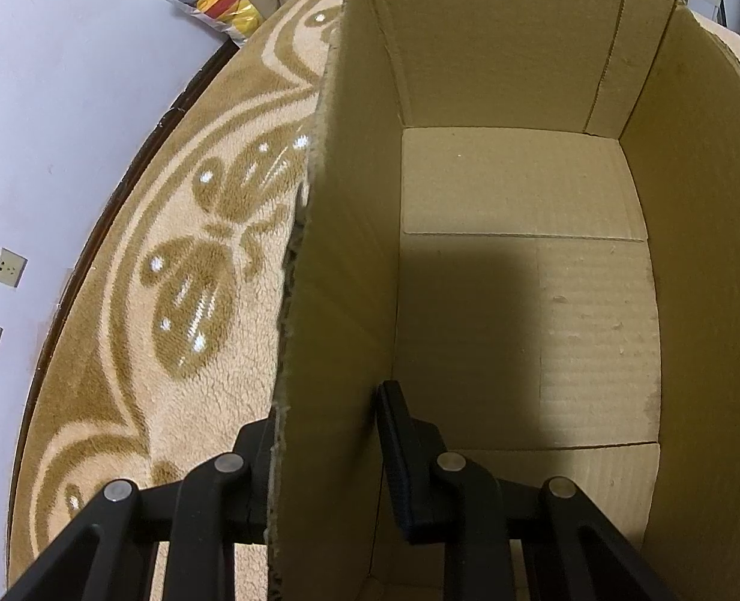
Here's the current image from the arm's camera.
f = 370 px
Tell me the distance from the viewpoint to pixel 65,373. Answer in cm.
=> It's roughly 23.4 cm from the lens.
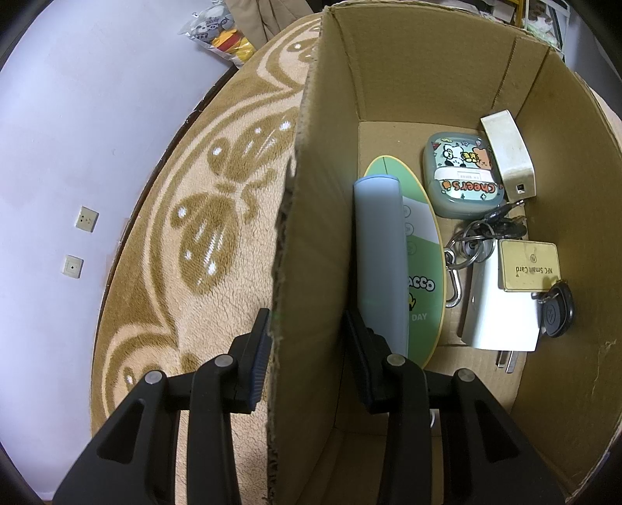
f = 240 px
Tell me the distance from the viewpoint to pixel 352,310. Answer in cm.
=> It's roughly 11.2 cm from the lens.
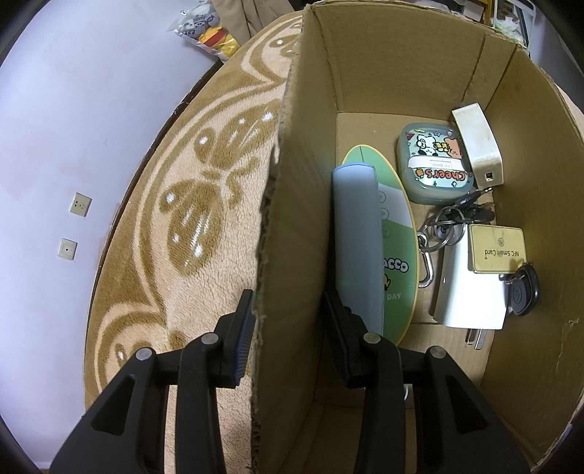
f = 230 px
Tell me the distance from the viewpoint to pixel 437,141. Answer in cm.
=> It's roughly 11.7 cm from the lens.
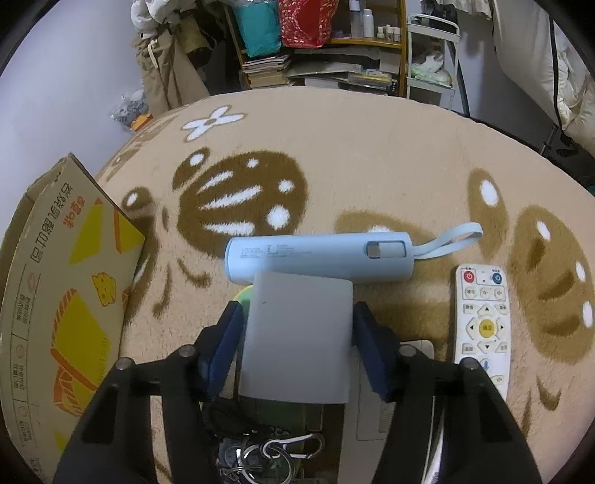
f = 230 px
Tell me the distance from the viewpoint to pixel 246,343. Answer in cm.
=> It's roughly 9.6 cm from the lens.
